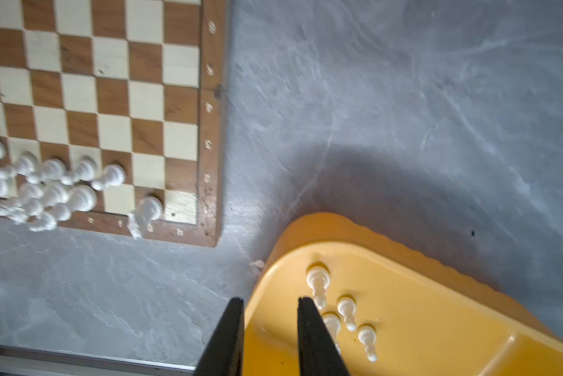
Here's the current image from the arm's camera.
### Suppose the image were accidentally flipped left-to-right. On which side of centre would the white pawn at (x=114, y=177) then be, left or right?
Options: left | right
right

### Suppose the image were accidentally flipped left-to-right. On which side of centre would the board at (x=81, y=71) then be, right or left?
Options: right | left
right

